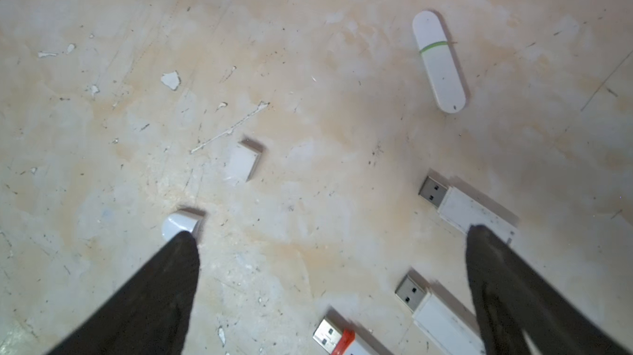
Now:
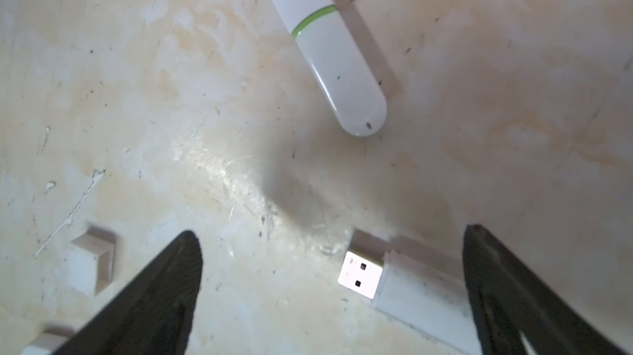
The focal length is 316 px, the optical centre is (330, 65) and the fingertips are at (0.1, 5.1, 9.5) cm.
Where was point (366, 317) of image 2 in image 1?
[427, 225]
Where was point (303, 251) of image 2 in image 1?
[395, 177]
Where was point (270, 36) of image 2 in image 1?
[402, 49]
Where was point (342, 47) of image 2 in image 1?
[448, 64]
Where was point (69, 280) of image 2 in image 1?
[226, 168]
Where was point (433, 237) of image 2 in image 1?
[475, 181]
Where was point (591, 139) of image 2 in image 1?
[563, 142]
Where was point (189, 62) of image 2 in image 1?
[348, 51]
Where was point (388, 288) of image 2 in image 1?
[449, 202]
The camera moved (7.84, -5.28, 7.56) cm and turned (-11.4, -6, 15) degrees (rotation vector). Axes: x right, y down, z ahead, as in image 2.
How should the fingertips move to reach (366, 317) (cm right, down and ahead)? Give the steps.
Same point in image 1: (427, 225)
Lens distortion: small
With the camera's turn undone = (427, 225) rotated by (11.4, 6, -15) degrees = (486, 125)
Shift in y = 125 - 317 = -192 px
Pixels from centre = 125 - 65 = 60 px
Depth = (focal length * move down - pixels from centre * move ahead) / shift = (316 * (-5.28) - 60 * 7.56) / (-192) = (-1668.48 - 453.6) / (-192) = -2122.08 / (-192) = 11.1 cm
Right of the camera ≈ 1.3 cm
Down from the camera ≈ 8.3 cm
Offset = (right, down, depth) - fingertips = (1.3, 8.3, 11.1) - (0.1, 5.1, 9.5) = (1.2, 3.2, 1.6) cm
If I closed now, would that point be between the fingertips? no
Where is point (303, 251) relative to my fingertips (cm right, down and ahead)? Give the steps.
Same point in image 1: (395, 177)
Lens distortion: small
With the camera's turn undone = (395, 177) rotated by (11.4, 6, -15) degrees = (445, 89)
Shift in y = 89 - 251 = -162 px
Pixels from centre = 89 - 65 = 24 px
Depth = (focal length * move down - pixels from centre * move ahead) / shift = (316 * (-5.28) - 24 * 7.56) / (-162) = (-1668.48 - 181.44) / (-162) = -1849.92 / (-162) = 11.4 cm
Right of the camera ≈ -0.9 cm
Down from the camera ≈ 6.3 cm
Offset = (right, down, depth) - fingertips = (-0.9, 6.3, 11.4) - (0.1, 5.1, 9.5) = (-1.0, 1.2, 1.9) cm
If I closed now, would that point be between the fingertips? no
